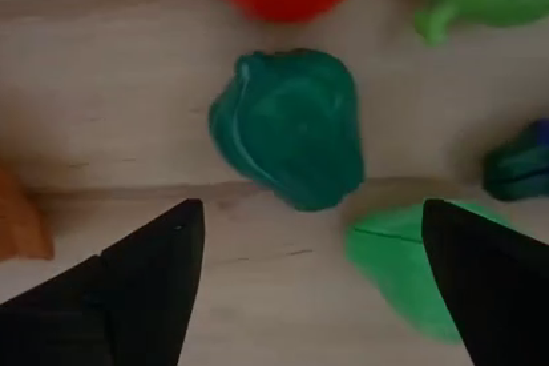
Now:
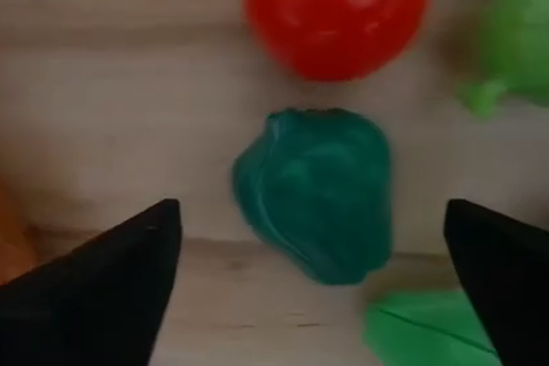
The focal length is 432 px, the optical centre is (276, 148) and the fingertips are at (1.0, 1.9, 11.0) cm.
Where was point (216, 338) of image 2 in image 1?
[215, 273]
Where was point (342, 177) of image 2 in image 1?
[309, 110]
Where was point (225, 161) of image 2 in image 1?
[200, 109]
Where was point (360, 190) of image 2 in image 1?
[330, 122]
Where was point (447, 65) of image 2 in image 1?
out of view
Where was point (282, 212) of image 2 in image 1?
[260, 150]
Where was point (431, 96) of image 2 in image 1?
[390, 27]
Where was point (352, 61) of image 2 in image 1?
[309, 1]
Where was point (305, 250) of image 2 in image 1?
[286, 183]
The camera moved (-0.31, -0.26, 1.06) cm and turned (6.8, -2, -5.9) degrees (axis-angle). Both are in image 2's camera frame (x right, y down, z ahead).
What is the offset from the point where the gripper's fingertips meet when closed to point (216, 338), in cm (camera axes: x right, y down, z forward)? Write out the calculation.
Same point in image 1: (215, 273)
Lens distortion: small, but the parallax is too slight for a reliable depth
Estimated depth ≈ 16.7 cm
Right of the camera = (x − centre x) × depth ÷ focal length = (216 − 276) × 16.7 ÷ 432 = -2.3 cm
Down from the camera = (y − centre y) × depth ÷ focal length = (338 − 148) × 16.7 ÷ 432 = 7.3 cm
Offset = (right, down, depth) − fingertips = (-2.3, 7.3, 16.7) − (1.0, 1.9, 11.0) = (-3.3, 5.4, 5.7) cm
If I closed now, would that point be between the fingertips? no
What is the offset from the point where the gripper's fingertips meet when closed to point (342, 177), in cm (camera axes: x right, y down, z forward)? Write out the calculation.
Same point in image 1: (309, 110)
Lens distortion: small
Corrected for the turn = (309, 110) rotated by (-6.8, 2, 5.9) degrees = (325, 166)
Disparity in x = 325 − 342 = -17 px
Pixels from centre = 325 − 276 = 49 px
Depth = (focal length × move right − pixels from centre × move ahead) ÷ disparity = (432 × (-0.31) − 49 × 1.06) ÷ (-17) = (-133.92 − 51.94) ÷ (-17) = -185.86 ÷ (-17) = 10.9 cm
Right of the camera = (x − centre x) × depth ÷ focal length = (342 − 276) × 10.9 ÷ 432 = 1.7 cm
Down from the camera = (y − centre y) × depth ÷ focal length = (177 − 148) × 10.9 ÷ 432 = 0.7 cm
Offset = (right, down, depth) − fingertips = (1.7, 0.7, 10.9) − (1.0, 1.9, 11.0) = (0.7, -1.2, -0.1) cm
If I closed now, would that point be between the fingertips? maybe
